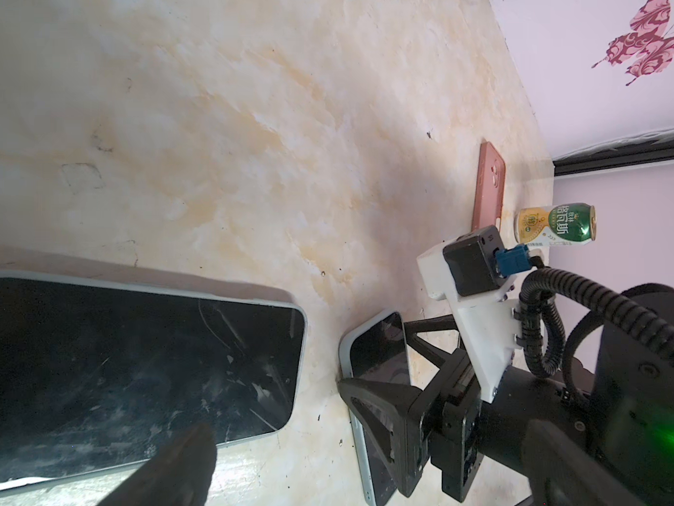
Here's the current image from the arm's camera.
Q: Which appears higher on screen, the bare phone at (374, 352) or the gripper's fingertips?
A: The bare phone at (374, 352).
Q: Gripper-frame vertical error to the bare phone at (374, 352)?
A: Down: 9.9 cm.
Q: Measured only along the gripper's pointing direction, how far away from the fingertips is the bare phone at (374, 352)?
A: ~14.6 cm.
